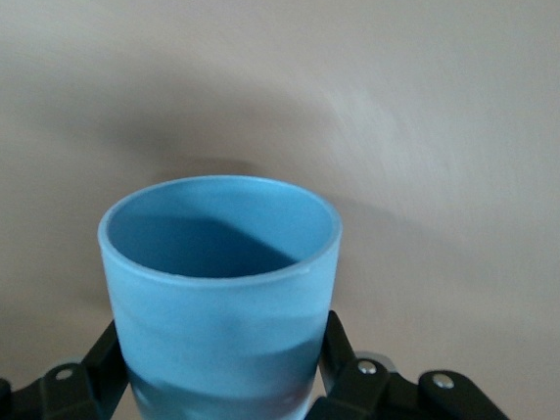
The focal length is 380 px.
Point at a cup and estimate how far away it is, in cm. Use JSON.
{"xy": [220, 262], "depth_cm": 17.3}
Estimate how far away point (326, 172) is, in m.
0.194
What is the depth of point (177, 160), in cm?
20.0
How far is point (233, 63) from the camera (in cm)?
19.0
